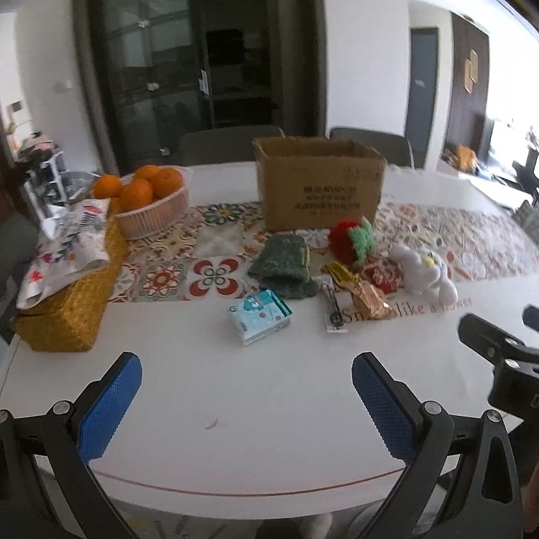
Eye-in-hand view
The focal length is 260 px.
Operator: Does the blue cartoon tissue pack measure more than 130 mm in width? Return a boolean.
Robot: false
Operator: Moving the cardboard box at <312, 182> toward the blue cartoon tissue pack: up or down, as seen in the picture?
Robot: down
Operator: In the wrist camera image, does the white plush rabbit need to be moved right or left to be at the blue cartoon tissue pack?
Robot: left
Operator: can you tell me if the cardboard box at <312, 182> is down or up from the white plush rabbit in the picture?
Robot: up
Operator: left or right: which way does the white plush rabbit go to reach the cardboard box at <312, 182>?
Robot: left
